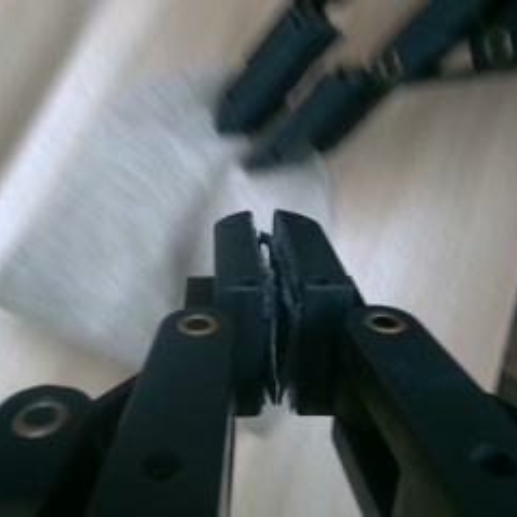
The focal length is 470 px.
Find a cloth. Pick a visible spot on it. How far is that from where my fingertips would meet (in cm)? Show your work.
Where the fingertips would meet: pixel (251, 238), depth ≈ 10.8 cm
Cloth: pixel (110, 248), depth ≈ 13.8 cm
Forward = object depth - fingertip depth = 13.8 - 10.8 = 3.0 cm
Right of the fingertips ≈ -4.0 cm
Down from the fingertips ≈ 0.2 cm
Total distance = √(forward² + right² + down²) = √(3.0² + (-4.0)² + 0.2²) = 5.0 cm
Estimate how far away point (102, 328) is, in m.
0.133
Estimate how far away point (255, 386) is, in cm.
8.1
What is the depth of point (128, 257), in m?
0.138
